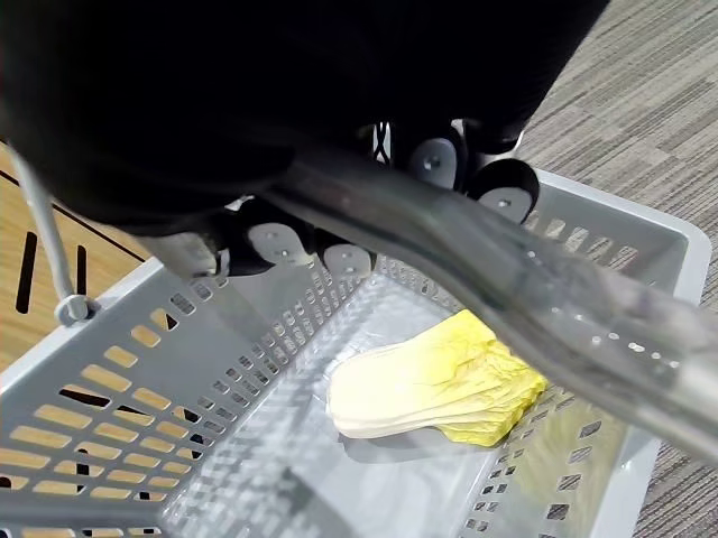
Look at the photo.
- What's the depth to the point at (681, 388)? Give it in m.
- roughly 0.061m
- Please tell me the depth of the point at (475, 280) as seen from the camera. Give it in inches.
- roughly 2.8in
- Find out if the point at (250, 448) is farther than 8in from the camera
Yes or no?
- yes
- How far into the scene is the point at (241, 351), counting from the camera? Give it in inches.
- roughly 10.9in
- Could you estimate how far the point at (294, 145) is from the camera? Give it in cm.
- roughly 6.2cm
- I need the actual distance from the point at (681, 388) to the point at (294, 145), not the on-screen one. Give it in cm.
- roughly 8.4cm
